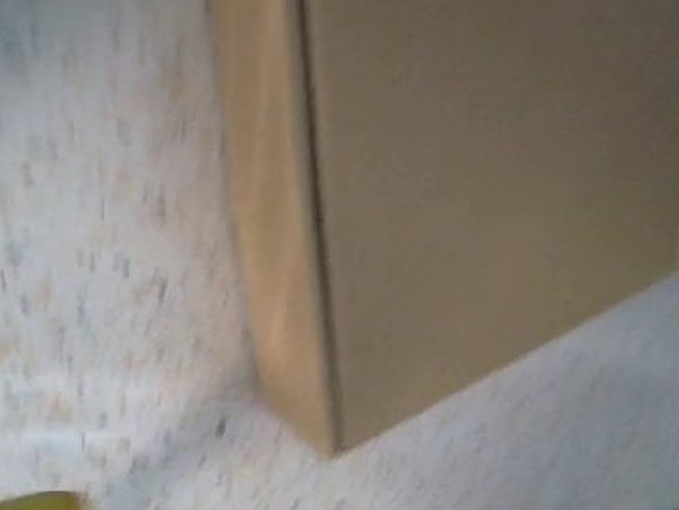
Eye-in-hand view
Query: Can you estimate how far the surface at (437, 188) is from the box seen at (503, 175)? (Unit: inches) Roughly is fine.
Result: 1 in
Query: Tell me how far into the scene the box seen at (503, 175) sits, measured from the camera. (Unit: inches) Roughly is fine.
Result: 9 in
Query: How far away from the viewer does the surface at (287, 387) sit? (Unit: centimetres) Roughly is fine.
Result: 23 cm
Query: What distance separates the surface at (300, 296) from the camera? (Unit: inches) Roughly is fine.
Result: 8 in
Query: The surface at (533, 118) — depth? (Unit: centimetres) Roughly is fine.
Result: 23 cm
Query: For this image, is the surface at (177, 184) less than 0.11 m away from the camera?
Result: no
